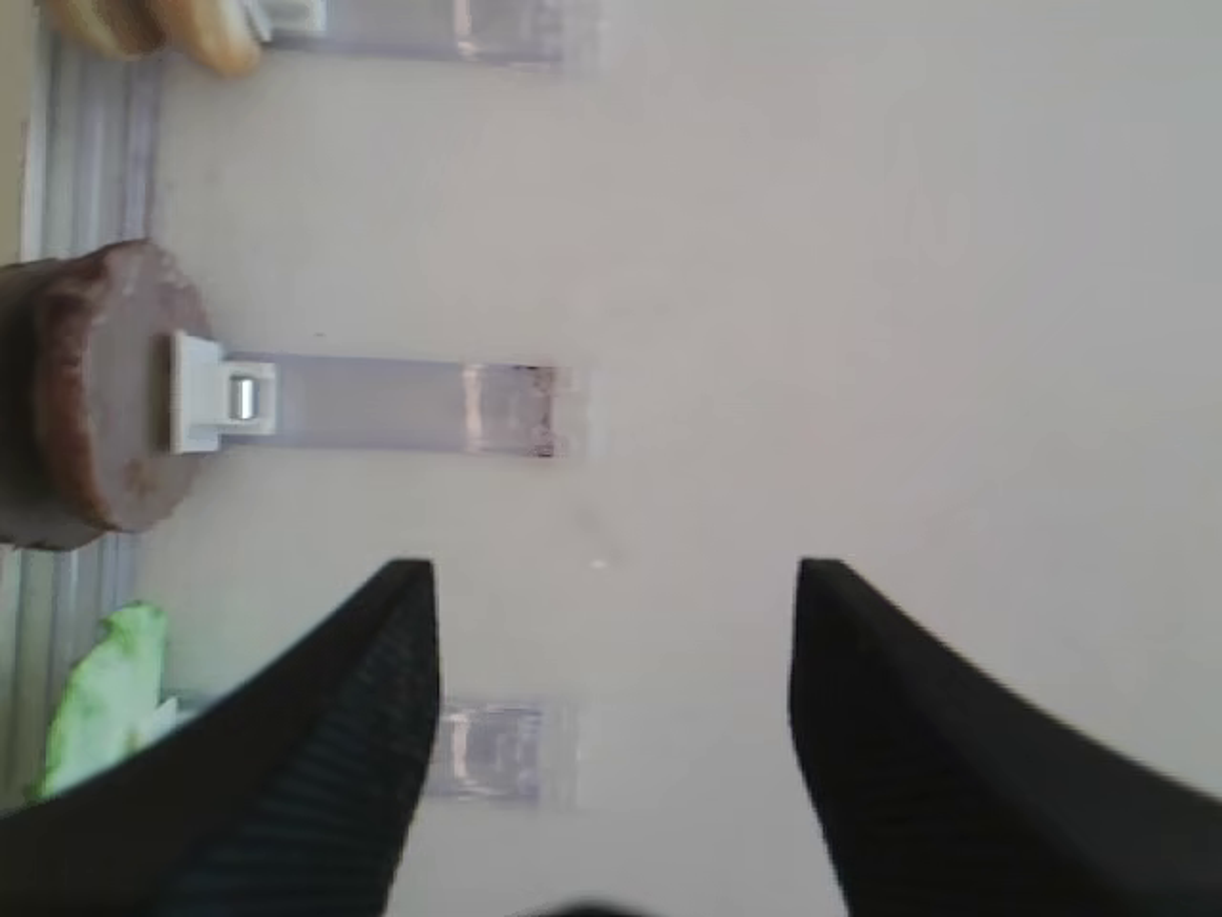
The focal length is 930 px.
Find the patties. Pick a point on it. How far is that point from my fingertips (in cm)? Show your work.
Where the fingertips would meet: at (613, 620), depth ≈ 12.2 cm
Patties: at (105, 392), depth ≈ 25.9 cm
Ahead = object depth − fingertip depth = 25.9 − 12.2 = 13.7 cm
Right of the fingertips ≈ -14.0 cm
Down from the fingertips ≈ -3.5 cm
Total distance = √(ahead² + right² + down²) = √(13.7² + (-14.0)² + (-3.5)²) = 19.9 cm
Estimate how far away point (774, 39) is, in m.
0.357
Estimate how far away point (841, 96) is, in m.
0.357
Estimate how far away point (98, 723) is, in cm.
26.5
